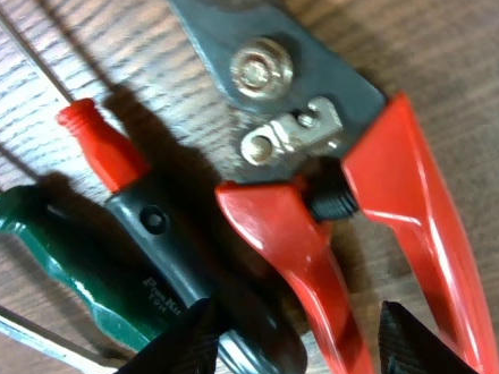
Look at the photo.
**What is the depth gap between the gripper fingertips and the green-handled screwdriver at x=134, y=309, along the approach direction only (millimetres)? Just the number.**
10

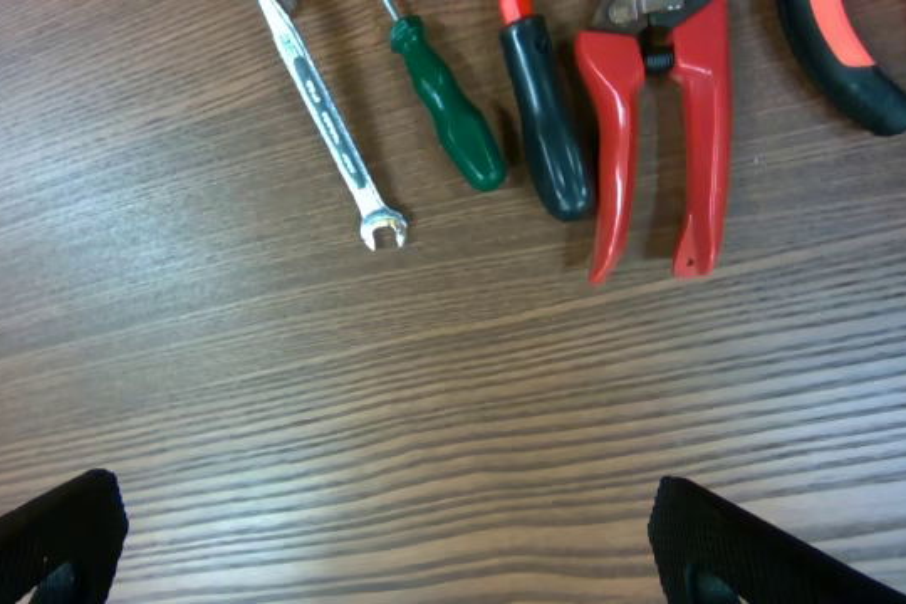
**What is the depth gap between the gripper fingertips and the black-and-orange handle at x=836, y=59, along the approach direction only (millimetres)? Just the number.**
130

